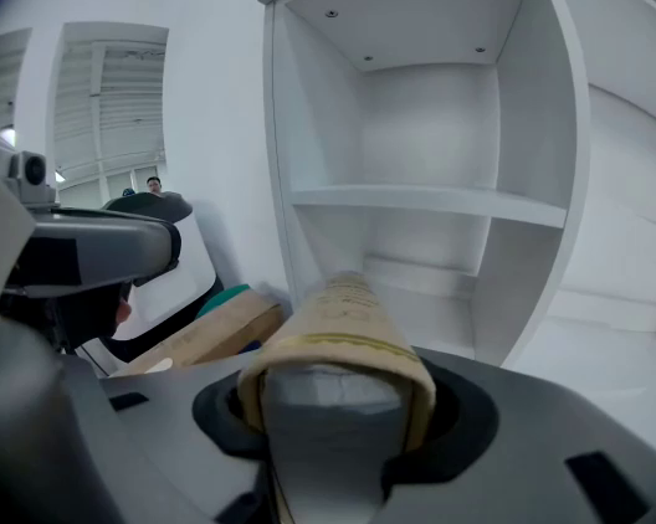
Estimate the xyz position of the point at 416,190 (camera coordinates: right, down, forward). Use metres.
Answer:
(0.070, -0.057, 0.134)

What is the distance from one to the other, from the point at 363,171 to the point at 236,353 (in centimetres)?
55.9

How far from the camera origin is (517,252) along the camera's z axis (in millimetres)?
154

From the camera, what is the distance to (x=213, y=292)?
0.716m

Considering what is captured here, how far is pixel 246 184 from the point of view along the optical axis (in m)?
0.611

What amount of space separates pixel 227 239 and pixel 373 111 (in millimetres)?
765

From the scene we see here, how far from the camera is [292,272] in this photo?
251mm

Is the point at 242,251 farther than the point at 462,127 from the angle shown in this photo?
Yes

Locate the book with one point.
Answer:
[336, 349]

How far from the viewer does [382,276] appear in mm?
442

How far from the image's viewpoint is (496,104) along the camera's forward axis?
0.183 meters

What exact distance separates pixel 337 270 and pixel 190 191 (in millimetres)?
1011

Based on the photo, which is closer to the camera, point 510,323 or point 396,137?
point 510,323

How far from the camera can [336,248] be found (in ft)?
1.010

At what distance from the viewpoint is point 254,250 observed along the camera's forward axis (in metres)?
0.731

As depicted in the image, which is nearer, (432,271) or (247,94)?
(432,271)

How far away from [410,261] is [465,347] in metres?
0.211

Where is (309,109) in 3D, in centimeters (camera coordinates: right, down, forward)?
(-2.6, -18.4, 19.0)
